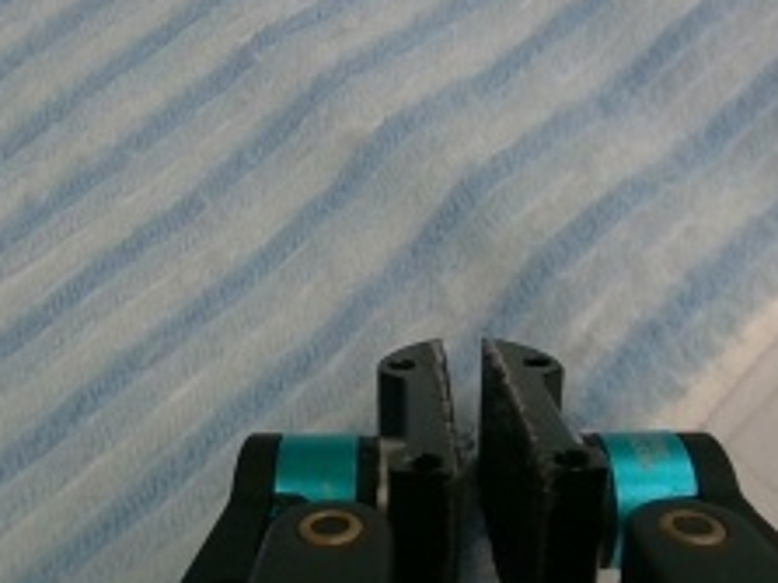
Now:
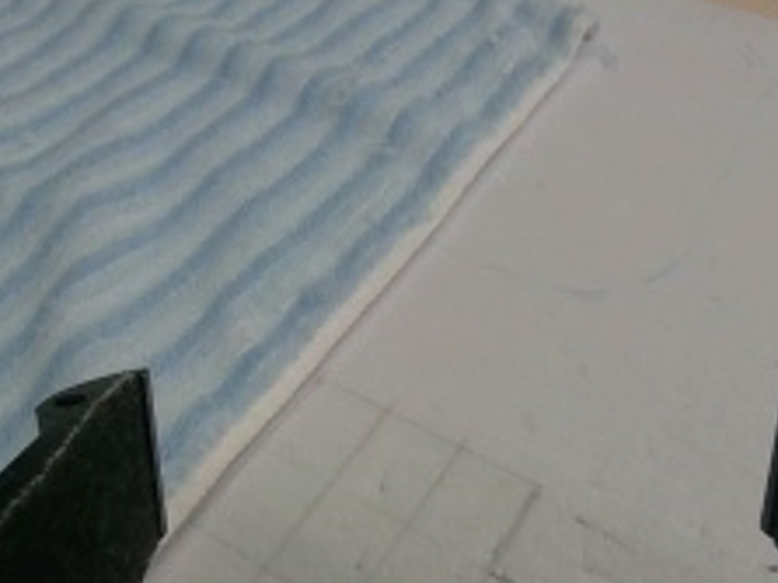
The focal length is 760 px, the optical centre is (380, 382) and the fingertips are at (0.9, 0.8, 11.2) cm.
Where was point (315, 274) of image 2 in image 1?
out of view
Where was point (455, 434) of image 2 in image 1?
out of view
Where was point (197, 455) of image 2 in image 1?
[751, 302]
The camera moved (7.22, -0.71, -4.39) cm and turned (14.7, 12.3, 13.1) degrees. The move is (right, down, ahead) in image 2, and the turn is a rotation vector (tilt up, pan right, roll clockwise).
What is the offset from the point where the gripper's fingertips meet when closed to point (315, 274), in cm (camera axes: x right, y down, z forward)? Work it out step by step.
In image 1: out of view, so can't triangulate
Depth ~ 20.9 cm
Right of the camera = (x - centre x) * depth / focal length = (315 - 380) * 20.9 / 760 = -1.8 cm
Down from the camera = (y - centre y) * depth / focal length = (274 - 382) * 20.9 / 760 = -3.0 cm
Offset = (right, down, depth) - fingertips = (-1.8, -3.0, 20.9) - (0.9, 0.8, 11.2) = (-2.7, -3.8, 9.7) cm
Would closing now pinch that exact spot? no
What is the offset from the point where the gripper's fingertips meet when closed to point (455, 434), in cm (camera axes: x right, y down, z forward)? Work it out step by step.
In image 1: out of view, so can't triangulate
Depth ~ 17.7 cm
Right of the camera = (x - centre x) * depth / focal length = (455 - 380) * 17.7 / 760 = 1.7 cm
Down from the camera = (y - centre y) * depth / focal length = (434 - 382) * 17.7 / 760 = 1.2 cm
Offset = (right, down, depth) - fingertips = (1.7, 1.2, 17.7) - (0.9, 0.8, 11.2) = (0.8, 0.4, 6.5) cm
Would closing now pinch that exact spot? no
